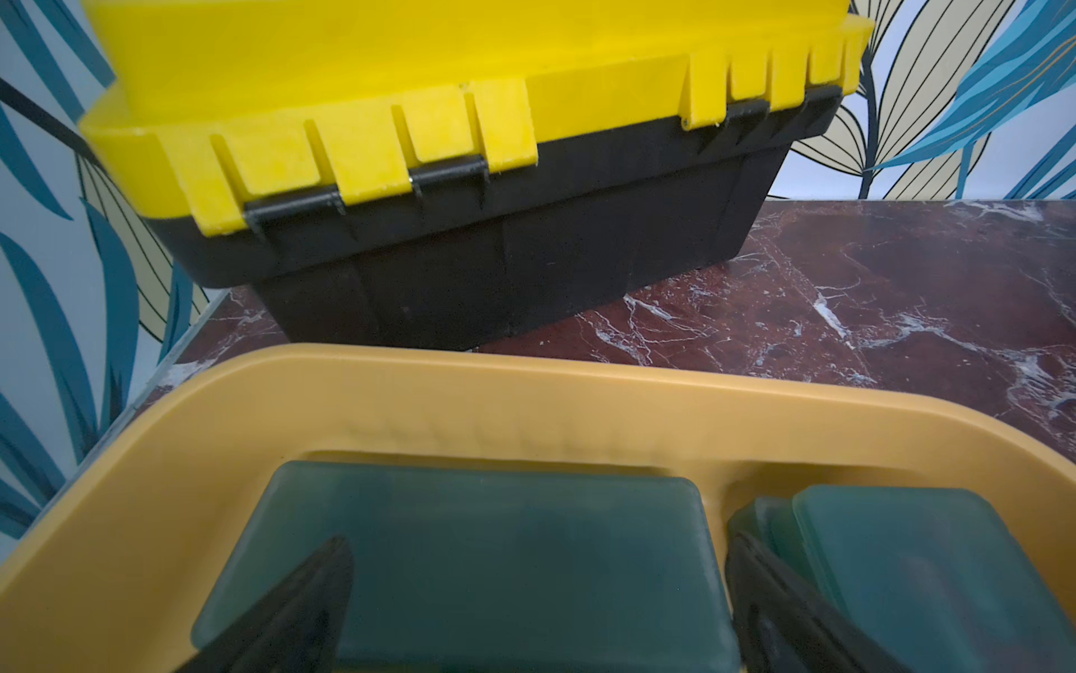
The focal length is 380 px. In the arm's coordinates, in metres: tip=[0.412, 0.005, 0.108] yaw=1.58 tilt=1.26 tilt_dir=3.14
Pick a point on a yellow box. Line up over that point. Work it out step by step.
Yellow box: pixel (524, 402)
Spot straight below the gripper: (532, 606)
Offset right in the picture ≈ -0.004 m
Offset up in the picture ≈ 0.067 m
Picture right, in the arm's axes = (cos(yaw), sin(yaw)) = (cos(1.58), sin(1.58)) = (-0.009, 1.000)
Picture up, in the arm's axes = (-sin(yaw), cos(yaw)) = (-1.000, -0.009)
Move = offset right · picture right + offset up · picture up = -0.004 · (-0.009, 1.000) + 0.067 · (-1.000, -0.009) = (-0.067, -0.005) m
New position = tip + move = (0.412, 0.005) + (-0.067, -0.005) = (0.345, 0.000) m
Length of the move = √((-0.067)² + (-0.005)²) = 0.067 m
Already lined up (within 0.02 m)? 0.067 ≥ 0.02, so no
